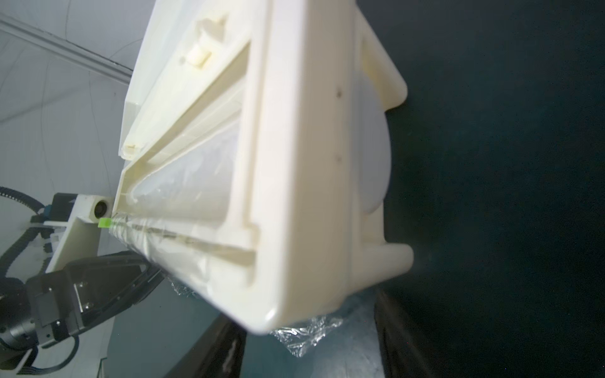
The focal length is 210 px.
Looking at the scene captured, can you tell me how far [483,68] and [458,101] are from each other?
0.015m

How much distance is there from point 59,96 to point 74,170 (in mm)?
171

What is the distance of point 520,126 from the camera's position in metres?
0.079

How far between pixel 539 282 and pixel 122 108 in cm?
82.2

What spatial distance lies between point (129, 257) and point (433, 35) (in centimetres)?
32.0

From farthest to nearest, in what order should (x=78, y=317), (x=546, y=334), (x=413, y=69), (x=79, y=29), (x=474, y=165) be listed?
(x=79, y=29)
(x=78, y=317)
(x=413, y=69)
(x=474, y=165)
(x=546, y=334)

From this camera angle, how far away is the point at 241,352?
0.087 m

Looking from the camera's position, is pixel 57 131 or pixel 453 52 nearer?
pixel 453 52

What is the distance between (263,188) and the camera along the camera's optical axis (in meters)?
0.053

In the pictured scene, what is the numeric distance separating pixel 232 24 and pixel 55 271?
274 millimetres

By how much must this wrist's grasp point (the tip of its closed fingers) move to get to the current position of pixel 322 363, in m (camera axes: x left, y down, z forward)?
(-0.006, 0.038, 0.020)

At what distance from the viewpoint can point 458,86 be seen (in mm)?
95

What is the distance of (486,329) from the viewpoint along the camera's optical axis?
75 mm

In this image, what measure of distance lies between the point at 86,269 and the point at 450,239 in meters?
0.305

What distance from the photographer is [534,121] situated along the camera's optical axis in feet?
0.249

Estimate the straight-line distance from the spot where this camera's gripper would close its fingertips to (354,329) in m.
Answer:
0.029

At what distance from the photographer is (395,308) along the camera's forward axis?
8.0cm

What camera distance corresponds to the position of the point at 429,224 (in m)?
0.093

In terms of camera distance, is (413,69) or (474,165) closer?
(474,165)

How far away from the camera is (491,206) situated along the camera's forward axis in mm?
80

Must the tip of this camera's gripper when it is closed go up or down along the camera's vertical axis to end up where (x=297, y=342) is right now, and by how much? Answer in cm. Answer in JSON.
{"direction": "down", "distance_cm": 3.7}

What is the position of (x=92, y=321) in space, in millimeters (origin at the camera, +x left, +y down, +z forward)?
(206, 122, 207)

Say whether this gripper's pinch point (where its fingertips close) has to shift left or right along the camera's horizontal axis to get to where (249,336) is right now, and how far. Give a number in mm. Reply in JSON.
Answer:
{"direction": "left", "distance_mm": 45}

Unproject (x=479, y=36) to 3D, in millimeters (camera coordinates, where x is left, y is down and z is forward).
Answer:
(-78, -63, 94)

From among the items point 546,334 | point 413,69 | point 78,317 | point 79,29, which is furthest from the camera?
point 79,29

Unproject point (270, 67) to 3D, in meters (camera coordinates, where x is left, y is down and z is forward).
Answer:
(0.008, -0.029, 0.055)

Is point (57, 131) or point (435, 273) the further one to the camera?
point (57, 131)
